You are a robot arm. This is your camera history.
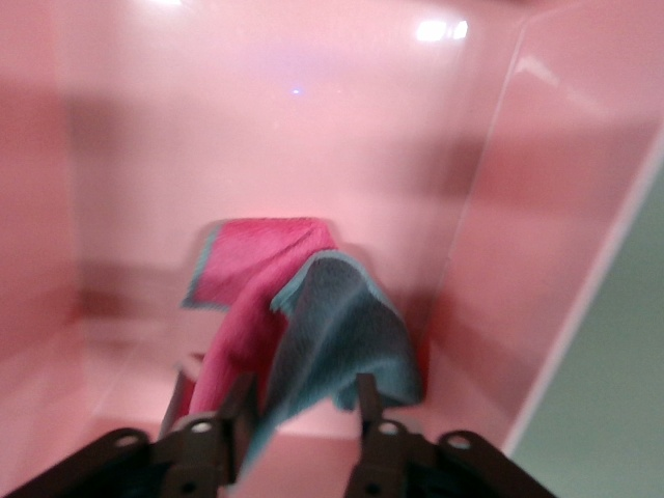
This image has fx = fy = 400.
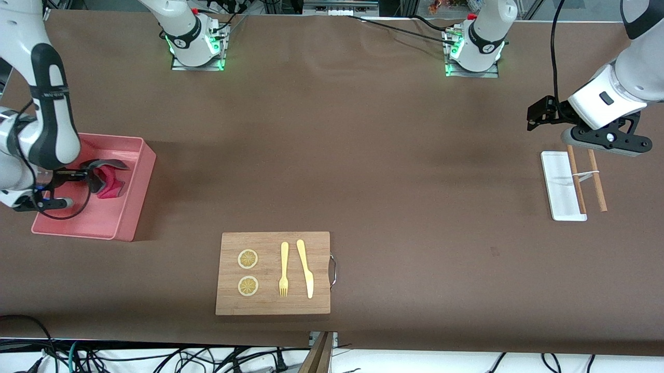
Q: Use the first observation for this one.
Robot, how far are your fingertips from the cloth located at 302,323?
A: Around 1.3 in to the cloth located at 302,323.
